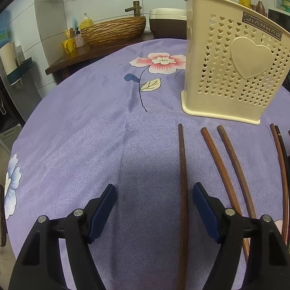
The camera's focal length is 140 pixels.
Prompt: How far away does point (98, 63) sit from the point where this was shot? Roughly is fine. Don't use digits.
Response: Three hundred twenty-three millimetres

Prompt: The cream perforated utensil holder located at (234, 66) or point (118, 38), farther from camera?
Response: Point (118, 38)

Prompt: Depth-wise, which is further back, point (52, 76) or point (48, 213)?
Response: Point (52, 76)

